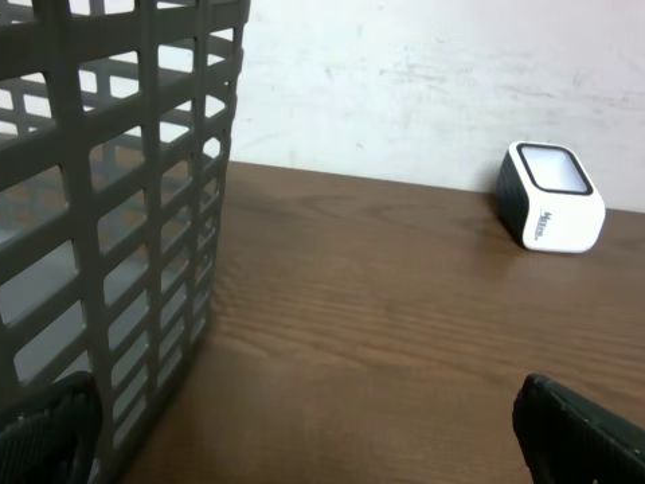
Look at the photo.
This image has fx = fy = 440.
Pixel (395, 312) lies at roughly 381 mm from the camera.
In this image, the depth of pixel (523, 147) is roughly 530 mm.
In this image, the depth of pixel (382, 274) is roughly 425 mm.
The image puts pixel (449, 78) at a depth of 547 mm.
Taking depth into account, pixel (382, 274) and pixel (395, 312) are 54 mm apart.
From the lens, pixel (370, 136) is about 593 mm away.
